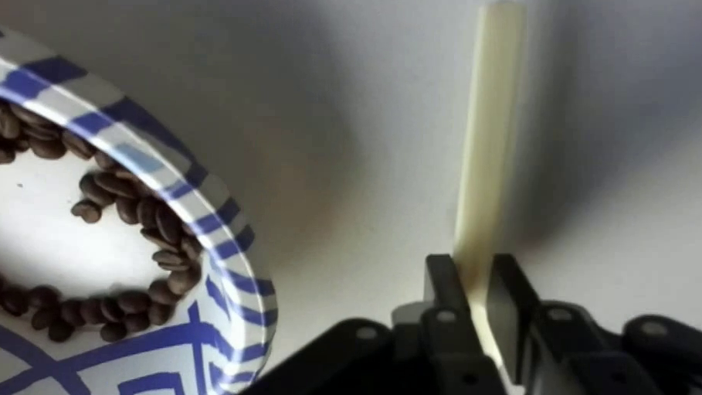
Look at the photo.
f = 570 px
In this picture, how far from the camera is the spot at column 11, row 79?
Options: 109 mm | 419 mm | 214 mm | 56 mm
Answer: 109 mm
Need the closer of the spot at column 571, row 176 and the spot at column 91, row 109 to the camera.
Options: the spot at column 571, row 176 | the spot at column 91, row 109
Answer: the spot at column 91, row 109
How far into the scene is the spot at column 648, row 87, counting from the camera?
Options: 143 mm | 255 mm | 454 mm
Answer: 143 mm
